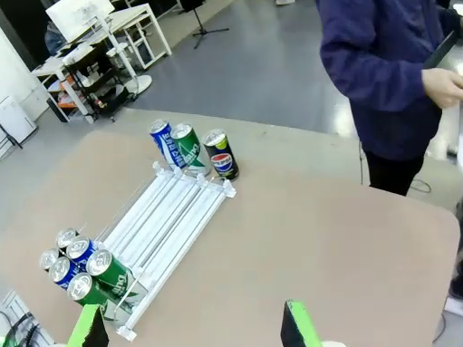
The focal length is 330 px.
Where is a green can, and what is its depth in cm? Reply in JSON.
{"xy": [183, 134], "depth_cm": 69.4}
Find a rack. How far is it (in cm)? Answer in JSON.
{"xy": [150, 237], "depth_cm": 71.4}
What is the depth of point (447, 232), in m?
0.473
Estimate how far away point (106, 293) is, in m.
0.544
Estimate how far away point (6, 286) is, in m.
2.115
